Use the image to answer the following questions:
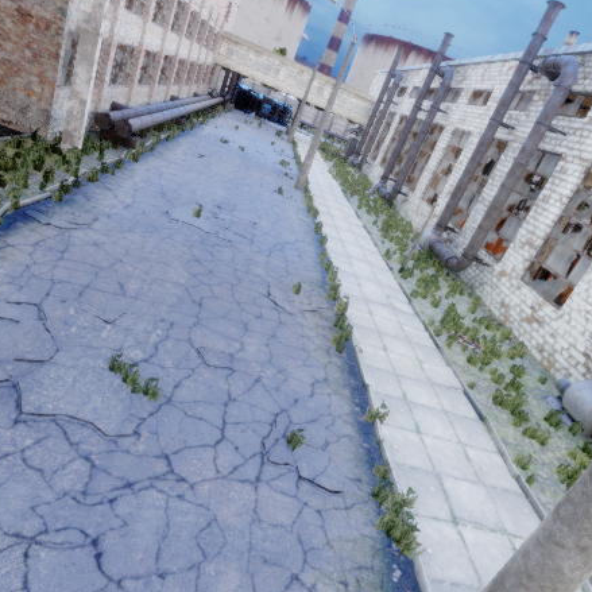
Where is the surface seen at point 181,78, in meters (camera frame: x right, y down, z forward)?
(-9.44, -18.14, 35.30)

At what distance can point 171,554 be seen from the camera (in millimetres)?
5235

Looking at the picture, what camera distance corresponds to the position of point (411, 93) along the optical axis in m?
38.6

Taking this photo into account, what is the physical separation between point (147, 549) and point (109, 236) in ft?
27.7

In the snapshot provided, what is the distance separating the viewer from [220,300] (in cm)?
1078

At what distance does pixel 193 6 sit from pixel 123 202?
25.1 m

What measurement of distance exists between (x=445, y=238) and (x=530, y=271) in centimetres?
681

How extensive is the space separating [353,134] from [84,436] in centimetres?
5223

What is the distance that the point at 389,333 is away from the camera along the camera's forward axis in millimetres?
12641

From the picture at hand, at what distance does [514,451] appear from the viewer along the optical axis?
9.65m

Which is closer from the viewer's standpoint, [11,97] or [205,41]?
[11,97]

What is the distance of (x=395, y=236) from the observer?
2280 centimetres

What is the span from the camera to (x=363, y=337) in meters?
11.8

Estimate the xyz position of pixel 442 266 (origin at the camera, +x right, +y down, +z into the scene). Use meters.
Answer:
(7.30, -1.52, 20.94)

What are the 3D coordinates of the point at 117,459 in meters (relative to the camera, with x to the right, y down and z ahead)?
(-2.37, 2.17, 6.05)

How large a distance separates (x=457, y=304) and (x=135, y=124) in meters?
16.2

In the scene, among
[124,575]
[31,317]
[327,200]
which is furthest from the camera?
[327,200]

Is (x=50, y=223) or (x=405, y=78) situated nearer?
(x=50, y=223)

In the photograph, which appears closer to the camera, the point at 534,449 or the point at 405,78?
the point at 534,449

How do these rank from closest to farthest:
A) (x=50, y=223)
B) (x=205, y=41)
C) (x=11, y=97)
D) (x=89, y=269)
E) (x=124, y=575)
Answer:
(x=124, y=575)
(x=89, y=269)
(x=50, y=223)
(x=11, y=97)
(x=205, y=41)

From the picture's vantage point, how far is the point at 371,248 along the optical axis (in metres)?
20.2

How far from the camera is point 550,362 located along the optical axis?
14.7 metres

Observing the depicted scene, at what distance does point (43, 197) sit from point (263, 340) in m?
7.52
